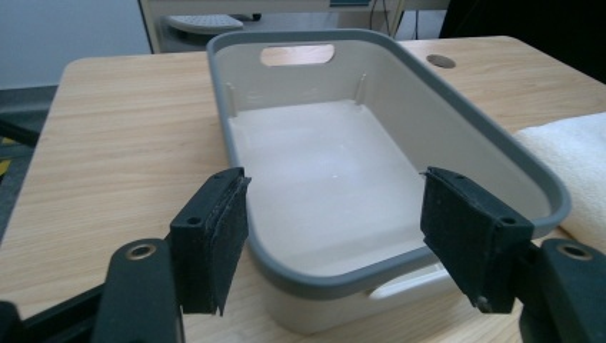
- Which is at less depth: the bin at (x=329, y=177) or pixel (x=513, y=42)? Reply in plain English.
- Comparing the bin at (x=329, y=177) and pixel (x=513, y=42), the smaller distance from the camera belongs to the bin at (x=329, y=177).
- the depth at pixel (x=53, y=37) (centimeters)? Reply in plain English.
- Measured from the camera, pixel (x=53, y=37) is 108.9 centimeters away.
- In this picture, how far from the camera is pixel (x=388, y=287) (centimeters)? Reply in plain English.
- From the lens, pixel (x=388, y=287) is about 16.9 centimeters away.
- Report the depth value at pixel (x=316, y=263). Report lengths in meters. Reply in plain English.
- In this image, the depth of pixel (x=316, y=263) is roughly 0.228 meters.
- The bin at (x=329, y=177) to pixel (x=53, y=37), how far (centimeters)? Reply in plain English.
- Pixel (x=53, y=37) lies at a distance from the bin at (x=329, y=177) of about 129.8 centimeters.
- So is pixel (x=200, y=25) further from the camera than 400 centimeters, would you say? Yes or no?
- No.
